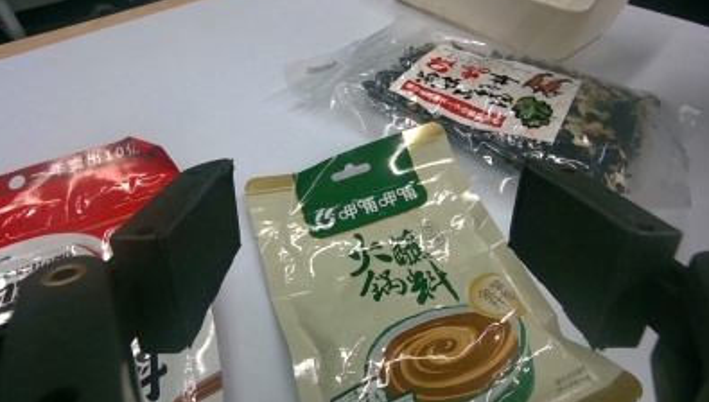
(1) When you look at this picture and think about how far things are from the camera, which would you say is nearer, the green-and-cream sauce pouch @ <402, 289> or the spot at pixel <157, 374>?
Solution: spot at pixel <157, 374>
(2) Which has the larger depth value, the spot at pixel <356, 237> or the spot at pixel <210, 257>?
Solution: spot at pixel <356, 237>
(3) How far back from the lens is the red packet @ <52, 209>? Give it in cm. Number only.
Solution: 19.6
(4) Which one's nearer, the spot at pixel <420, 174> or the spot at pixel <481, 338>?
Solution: spot at pixel <481, 338>
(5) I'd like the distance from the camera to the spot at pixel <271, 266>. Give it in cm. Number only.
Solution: 20.6
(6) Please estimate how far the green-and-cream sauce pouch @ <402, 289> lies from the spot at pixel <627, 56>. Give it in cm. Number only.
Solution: 37.5
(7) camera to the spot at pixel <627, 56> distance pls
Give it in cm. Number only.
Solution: 39.3
